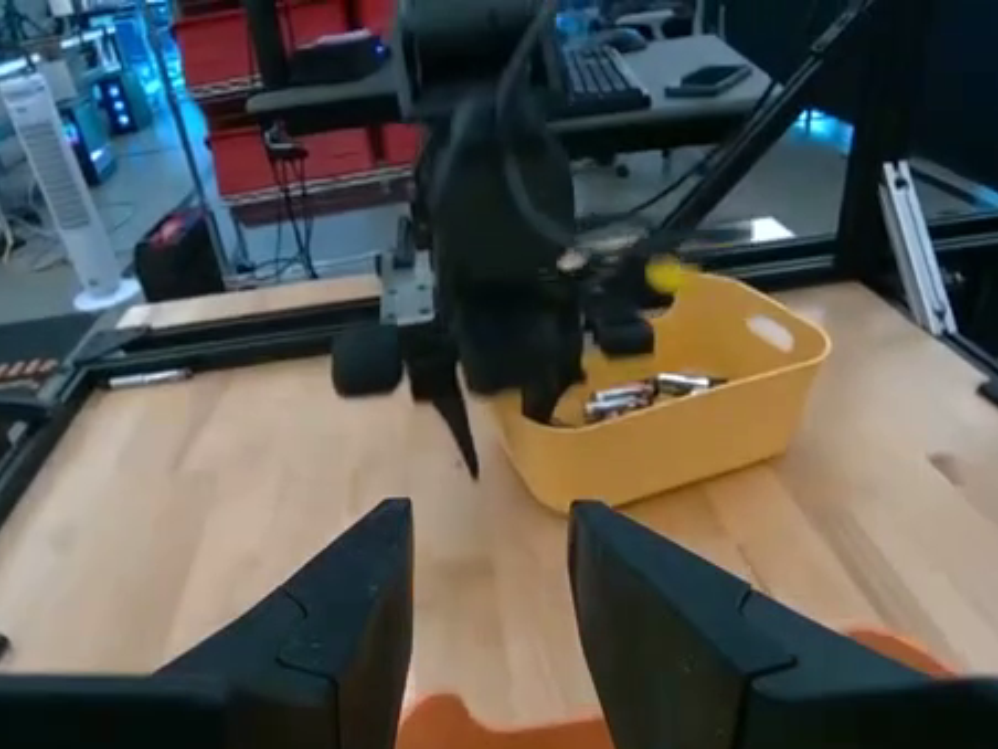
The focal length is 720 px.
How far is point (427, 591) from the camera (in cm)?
41.2
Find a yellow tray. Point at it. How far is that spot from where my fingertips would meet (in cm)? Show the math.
Where the fingertips would meet: pixel (505, 530), depth: about 11.0 cm
Yellow tray: pixel (729, 334), depth: about 51.6 cm
Forward = object depth - fingertip depth = 51.6 - 11.0 = 40.6 cm
Right of the fingertips: about 20.0 cm
Down from the fingertips: about -7.0 cm
Straight-line distance = sqrt(forward^2 + right^2 + down^2) = sqrt(40.6^2 + 20.0^2 + (-7.0)^2) = 45.8 cm
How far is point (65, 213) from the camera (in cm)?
296.3
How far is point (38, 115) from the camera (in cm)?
279.2
